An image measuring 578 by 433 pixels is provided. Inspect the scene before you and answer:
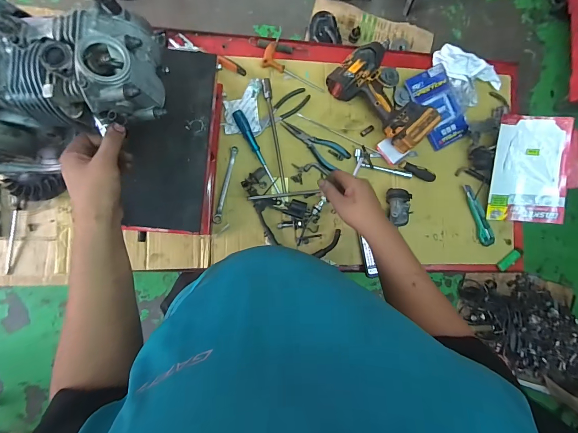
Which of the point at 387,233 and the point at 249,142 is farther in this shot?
the point at 249,142

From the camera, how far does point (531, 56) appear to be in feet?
5.579

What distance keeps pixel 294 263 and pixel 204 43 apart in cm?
64.8

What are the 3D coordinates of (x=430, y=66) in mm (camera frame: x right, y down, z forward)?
(386, -409, 845)

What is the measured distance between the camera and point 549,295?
1610 mm

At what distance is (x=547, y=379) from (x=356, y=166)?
5.698 feet

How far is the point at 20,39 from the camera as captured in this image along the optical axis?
0.386m

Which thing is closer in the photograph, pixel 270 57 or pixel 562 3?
pixel 270 57

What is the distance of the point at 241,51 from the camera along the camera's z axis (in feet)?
2.573

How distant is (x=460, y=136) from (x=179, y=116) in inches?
28.11

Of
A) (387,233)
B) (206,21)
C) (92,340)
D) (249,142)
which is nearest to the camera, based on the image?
(92,340)

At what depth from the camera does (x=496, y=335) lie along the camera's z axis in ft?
4.988

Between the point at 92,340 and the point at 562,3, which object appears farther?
the point at 562,3

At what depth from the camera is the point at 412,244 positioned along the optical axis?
821 mm

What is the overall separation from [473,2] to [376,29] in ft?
2.109

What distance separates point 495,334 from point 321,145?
1.397 metres

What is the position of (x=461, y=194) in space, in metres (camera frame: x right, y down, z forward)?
(0.468, -0.059, 0.838)

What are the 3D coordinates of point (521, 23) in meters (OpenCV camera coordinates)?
(1.269, -1.052, 1.688)

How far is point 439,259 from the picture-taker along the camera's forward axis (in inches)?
32.76

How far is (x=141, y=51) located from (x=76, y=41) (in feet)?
0.230

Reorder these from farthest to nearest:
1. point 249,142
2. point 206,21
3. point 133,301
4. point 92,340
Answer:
point 206,21 > point 249,142 > point 133,301 > point 92,340

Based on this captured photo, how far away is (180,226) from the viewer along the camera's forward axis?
0.598 meters

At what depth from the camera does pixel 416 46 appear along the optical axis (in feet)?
5.256
